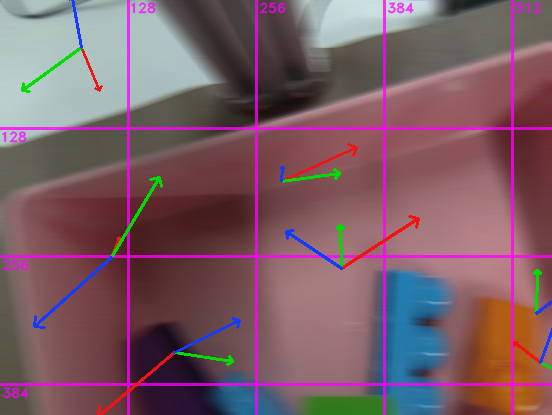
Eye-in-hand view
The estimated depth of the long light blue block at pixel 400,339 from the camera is twenty-eight centimetres.
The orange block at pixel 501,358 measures four centimetres across.
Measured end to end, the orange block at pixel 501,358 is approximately seven centimetres.
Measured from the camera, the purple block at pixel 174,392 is twenty-nine centimetres away.
